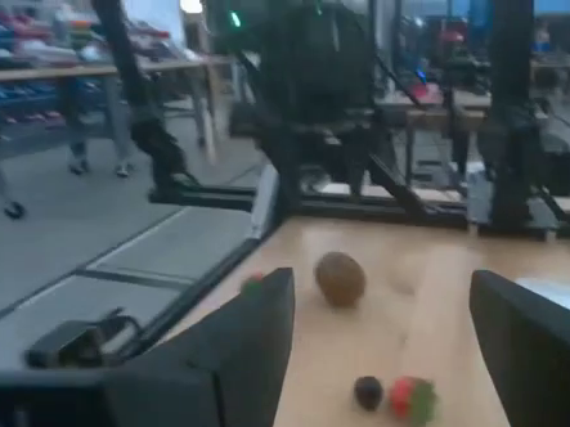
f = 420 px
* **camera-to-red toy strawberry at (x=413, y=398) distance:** 30.2 centimetres
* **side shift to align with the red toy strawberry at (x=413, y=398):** right 4.1 centimetres
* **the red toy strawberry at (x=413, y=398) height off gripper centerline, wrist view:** down 16.7 centimetres
